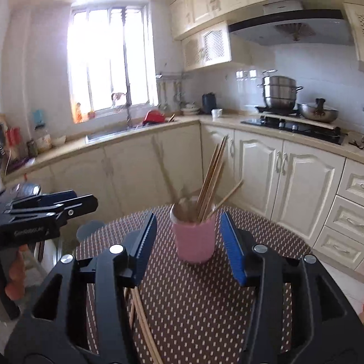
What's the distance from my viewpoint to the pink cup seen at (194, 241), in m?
0.302 metres

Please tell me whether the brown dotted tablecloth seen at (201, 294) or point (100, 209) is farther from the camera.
point (100, 209)

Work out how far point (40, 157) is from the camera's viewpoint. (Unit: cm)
102.3 centimetres

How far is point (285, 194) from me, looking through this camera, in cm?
103.5 centimetres

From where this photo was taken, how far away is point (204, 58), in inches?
59.0 inches

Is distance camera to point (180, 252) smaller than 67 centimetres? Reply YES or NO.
YES

